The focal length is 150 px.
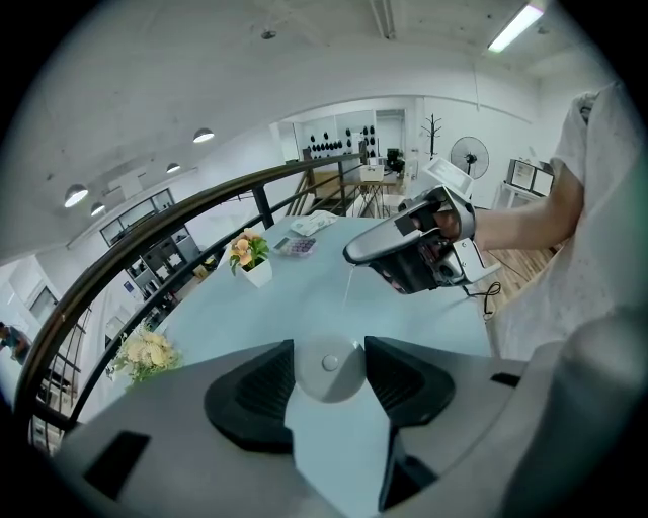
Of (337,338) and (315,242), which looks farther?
(315,242)

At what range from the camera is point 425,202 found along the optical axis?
141 millimetres

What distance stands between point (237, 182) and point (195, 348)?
67.8 cm

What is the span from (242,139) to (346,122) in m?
2.946

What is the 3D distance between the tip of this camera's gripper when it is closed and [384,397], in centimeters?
5.5

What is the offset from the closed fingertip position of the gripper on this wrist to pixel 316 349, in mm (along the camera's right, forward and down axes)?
(-15, -18, 4)

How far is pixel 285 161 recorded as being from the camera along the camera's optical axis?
3.701 metres

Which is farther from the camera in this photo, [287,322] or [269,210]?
[269,210]

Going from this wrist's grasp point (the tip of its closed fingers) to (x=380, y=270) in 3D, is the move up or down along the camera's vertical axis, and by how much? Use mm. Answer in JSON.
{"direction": "up", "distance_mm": 44}

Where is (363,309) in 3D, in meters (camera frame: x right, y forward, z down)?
(0.078, 0.308, 0.097)

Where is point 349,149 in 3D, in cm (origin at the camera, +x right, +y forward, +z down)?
(68.9, 390.8, -339.0)

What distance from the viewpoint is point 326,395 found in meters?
0.079

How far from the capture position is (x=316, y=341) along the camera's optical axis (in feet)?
0.309

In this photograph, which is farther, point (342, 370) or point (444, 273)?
point (444, 273)

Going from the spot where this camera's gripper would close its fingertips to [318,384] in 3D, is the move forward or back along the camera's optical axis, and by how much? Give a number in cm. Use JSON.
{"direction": "back", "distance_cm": 2.8}

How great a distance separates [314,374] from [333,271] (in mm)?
334

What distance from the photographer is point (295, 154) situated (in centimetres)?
410.7

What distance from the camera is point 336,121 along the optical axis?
345.4cm

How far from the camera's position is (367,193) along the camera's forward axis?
2.511 meters

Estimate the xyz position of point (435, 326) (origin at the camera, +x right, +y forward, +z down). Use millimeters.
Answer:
(211, 247, 123)

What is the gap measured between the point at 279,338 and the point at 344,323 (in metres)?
0.132

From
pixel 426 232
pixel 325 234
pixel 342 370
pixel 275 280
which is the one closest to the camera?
pixel 342 370

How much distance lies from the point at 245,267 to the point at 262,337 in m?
0.185

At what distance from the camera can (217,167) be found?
379.4 centimetres

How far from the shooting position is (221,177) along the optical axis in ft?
13.108

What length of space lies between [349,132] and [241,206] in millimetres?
3800

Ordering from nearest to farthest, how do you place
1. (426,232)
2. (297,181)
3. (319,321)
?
1. (426,232)
2. (319,321)
3. (297,181)
